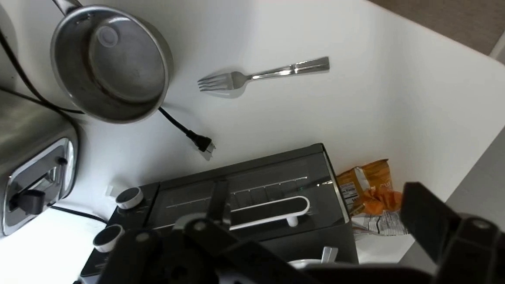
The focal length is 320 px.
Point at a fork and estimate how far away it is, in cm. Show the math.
Position in the image: (263, 77)
Edge pixels: (198, 86), (329, 65)
Apparent size = sqrt((329 - 198)**2 + (86 - 65)**2) = 133 px
True size ~ 20.7 cm
Depth = focal length * true size / apparent size = 320 * 20.7 / 133 = 49.8 cm
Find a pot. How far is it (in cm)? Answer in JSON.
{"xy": [70, 78], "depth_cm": 44.6}
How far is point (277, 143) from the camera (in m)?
0.549
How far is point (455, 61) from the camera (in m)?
0.480
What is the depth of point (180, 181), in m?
0.547
